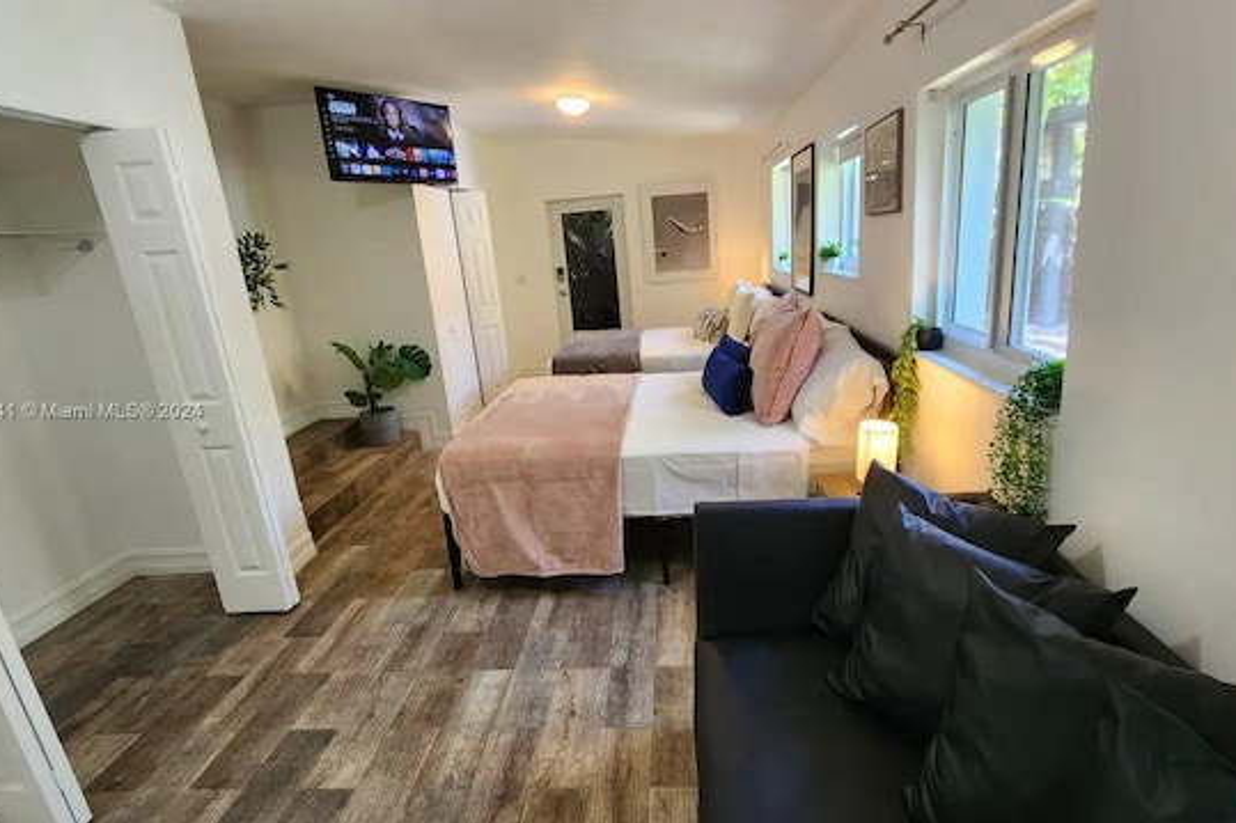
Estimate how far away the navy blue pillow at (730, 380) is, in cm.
287.7
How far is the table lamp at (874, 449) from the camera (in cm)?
217.0
